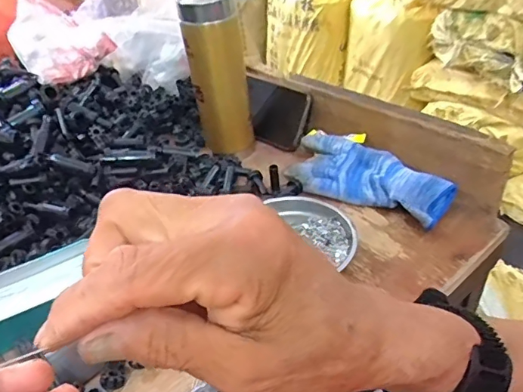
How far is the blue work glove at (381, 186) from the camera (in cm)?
53.1
